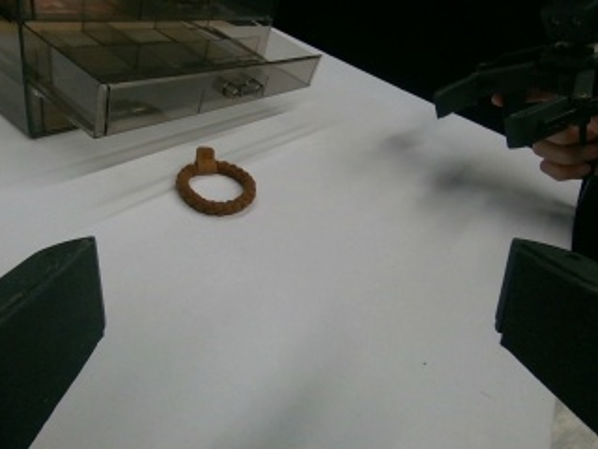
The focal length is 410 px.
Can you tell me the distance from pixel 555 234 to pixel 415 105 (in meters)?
0.246

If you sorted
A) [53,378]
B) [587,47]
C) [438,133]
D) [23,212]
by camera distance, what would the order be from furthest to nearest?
1. [438,133]
2. [587,47]
3. [23,212]
4. [53,378]

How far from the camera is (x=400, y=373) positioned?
0.201m

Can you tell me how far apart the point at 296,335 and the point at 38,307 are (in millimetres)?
146

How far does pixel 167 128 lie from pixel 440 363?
0.810 feet

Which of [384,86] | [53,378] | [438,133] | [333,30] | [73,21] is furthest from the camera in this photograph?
[333,30]

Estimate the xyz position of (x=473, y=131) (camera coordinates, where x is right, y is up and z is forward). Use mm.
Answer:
(218, 117, 530)

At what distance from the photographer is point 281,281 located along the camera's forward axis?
222 millimetres

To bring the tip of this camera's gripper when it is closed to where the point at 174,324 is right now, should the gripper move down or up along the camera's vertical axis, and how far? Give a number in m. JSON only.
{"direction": "down", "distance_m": 0.038}

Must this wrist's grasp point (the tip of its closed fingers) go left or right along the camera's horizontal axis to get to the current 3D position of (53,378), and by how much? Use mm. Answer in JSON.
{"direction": "left", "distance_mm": 42}

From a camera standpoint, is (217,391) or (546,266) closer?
(546,266)

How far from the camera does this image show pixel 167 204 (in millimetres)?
239

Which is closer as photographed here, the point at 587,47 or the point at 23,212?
the point at 23,212

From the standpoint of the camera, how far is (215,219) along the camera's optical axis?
0.244 metres

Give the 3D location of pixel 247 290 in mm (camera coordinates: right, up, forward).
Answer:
(-27, -34, 209)

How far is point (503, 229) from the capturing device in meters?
0.351

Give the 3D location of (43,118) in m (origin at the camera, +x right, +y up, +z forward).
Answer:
(-0.161, 0.067, 0.241)

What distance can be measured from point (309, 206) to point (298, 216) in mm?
16

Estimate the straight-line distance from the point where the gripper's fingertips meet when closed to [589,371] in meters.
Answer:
0.067

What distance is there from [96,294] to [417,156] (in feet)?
1.254

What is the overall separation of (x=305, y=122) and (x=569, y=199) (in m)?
0.294

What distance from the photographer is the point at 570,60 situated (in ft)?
1.042

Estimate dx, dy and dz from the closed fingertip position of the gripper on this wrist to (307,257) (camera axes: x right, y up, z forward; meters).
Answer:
(0.005, -0.012, 0.131)

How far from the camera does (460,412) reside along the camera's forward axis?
0.195m

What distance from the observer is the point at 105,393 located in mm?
146

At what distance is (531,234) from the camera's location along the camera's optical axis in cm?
36.0

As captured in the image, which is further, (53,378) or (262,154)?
(262,154)
